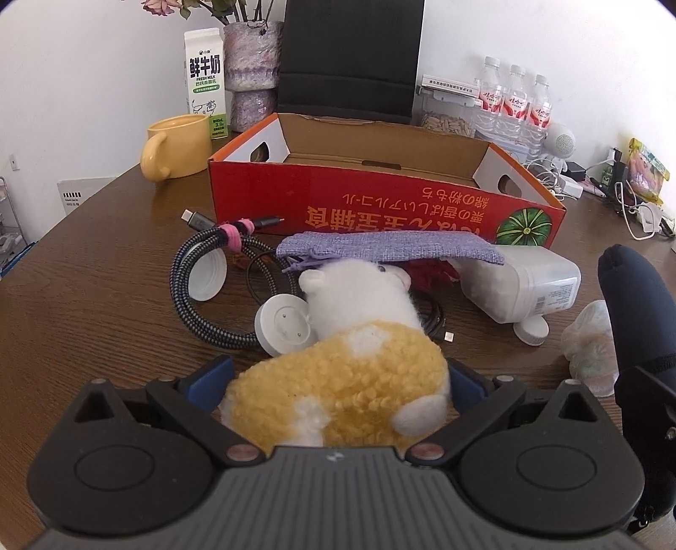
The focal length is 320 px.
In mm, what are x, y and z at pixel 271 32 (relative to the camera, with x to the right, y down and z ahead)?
(-124, -474, 450)

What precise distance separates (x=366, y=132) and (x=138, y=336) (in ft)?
1.28

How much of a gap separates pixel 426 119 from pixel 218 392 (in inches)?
22.60

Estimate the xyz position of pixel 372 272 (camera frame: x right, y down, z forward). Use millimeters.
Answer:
(20, -5, 171)

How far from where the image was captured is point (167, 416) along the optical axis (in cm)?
7.1

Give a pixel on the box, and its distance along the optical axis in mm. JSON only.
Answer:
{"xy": [380, 212], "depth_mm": 258}

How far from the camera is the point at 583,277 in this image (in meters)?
0.28

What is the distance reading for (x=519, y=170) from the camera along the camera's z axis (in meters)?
0.32

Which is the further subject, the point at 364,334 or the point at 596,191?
the point at 596,191

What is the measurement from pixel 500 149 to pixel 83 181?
1.23 m

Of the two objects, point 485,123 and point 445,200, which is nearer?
point 445,200

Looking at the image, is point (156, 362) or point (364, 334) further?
point (156, 362)

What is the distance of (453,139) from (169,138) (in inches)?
15.86

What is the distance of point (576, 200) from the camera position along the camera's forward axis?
0.49 m

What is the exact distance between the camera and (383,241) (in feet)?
0.67

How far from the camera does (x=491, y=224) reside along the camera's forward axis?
0.25 m

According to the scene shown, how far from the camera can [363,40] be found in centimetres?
44.3

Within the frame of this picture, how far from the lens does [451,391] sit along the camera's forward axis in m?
0.12

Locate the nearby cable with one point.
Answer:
(199, 296)
